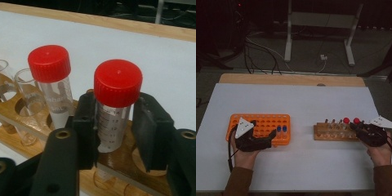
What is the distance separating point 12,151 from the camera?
19.9cm

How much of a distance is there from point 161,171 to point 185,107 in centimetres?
16.8

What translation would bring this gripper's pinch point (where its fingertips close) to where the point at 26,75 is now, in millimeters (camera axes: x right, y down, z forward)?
(-56, -21, 5)

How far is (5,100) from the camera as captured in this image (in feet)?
0.438

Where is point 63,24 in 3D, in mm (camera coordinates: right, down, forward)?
(-80, -172, 416)

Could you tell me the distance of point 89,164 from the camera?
0.081 m

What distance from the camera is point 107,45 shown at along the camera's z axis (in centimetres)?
34.1

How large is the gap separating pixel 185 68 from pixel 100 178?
0.217 m

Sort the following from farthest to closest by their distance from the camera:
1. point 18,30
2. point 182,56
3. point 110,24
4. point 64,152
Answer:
point 110,24, point 18,30, point 182,56, point 64,152

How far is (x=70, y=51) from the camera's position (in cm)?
33.3

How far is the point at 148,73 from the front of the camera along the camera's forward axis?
0.903 feet

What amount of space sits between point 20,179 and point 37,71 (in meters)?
0.048

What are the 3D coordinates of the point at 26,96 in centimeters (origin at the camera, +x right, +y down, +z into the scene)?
(-4.7, -0.1, 11.6)

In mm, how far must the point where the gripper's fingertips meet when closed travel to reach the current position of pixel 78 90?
154

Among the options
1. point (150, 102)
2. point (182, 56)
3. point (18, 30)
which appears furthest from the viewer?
point (18, 30)

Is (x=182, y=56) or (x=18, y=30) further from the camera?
(x=18, y=30)

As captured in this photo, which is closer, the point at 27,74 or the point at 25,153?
the point at 27,74

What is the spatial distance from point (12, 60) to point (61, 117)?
0.894 ft

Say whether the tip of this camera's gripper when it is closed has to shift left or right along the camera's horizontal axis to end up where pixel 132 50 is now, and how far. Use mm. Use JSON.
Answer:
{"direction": "right", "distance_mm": 54}

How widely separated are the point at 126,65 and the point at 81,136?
0.117 ft

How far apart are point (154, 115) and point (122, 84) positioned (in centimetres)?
2.0

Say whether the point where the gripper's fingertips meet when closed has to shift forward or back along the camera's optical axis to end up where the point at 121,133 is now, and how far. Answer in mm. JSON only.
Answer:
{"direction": "back", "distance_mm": 26}

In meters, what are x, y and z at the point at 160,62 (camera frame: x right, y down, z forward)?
(0.103, -0.059, 0.293)

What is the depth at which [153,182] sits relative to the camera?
0.080 metres

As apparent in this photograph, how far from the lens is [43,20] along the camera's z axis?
44.0 centimetres

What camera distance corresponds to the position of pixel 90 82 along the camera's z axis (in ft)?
0.890
